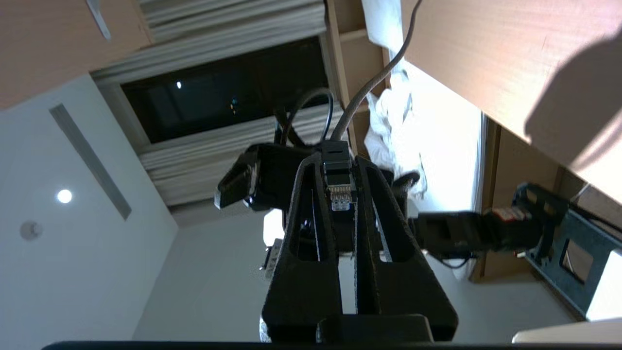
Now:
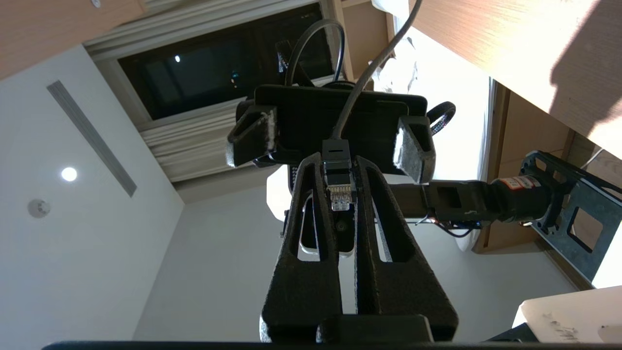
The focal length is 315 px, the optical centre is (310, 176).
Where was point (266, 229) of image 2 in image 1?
[256, 255]
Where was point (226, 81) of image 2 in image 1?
[226, 106]
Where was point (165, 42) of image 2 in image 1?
[168, 69]
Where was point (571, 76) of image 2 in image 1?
[553, 113]
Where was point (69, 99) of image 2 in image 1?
[70, 122]
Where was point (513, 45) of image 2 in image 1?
[500, 82]
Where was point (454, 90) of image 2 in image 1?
[445, 125]
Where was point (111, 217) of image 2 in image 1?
[103, 240]
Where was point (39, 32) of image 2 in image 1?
[51, 61]
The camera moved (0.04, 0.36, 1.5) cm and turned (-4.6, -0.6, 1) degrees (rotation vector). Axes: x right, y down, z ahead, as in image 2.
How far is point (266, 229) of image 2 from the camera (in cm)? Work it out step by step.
Match in image 1: (256, 255)
Lens distortion: small
Without the rotation = (256, 255) rotated by (4.6, 0.6, -1) degrees = (261, 229)
Shift in x = 261 - 266 = -5 px, too small to triangulate
Estimated depth ~ 272.3 cm
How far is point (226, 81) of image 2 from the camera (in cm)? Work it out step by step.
Match in image 1: (226, 106)
Lens distortion: small
Without the rotation = (226, 106) rotated by (4.6, 0.6, -1) degrees = (226, 81)
Shift in x = 226 - 226 = 0 px, too small to triangulate
Estimated depth ~ 261.4 cm
